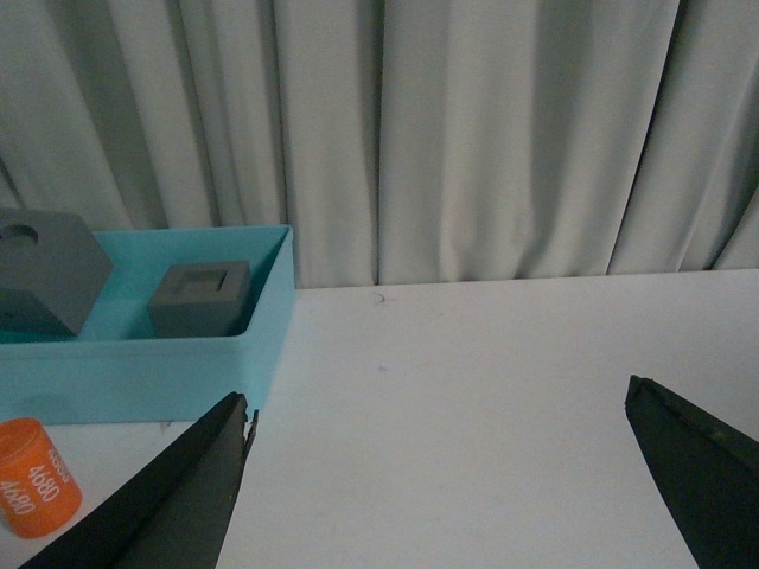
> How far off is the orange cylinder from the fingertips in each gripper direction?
25.5 cm left, 22.9 cm down and 14.3 cm forward from the fingertips.
